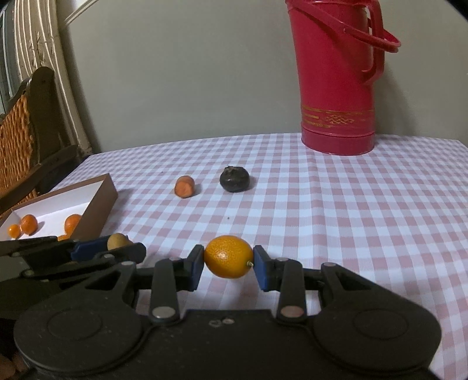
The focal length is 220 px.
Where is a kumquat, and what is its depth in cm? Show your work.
Position in the image: (228, 256)
Edges: (228, 235), (228, 279)
Apparent size = 279 − 235 = 44 px
True size ≈ 2.8 cm
Distance from the camera = focal length × true size / apparent size = 220 × 2.8 / 44 = 14.0 cm
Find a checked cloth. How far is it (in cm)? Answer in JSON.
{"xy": [351, 219], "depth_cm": 21.2}
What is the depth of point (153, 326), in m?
0.050
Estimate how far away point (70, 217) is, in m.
0.254
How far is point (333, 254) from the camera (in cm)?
18.2
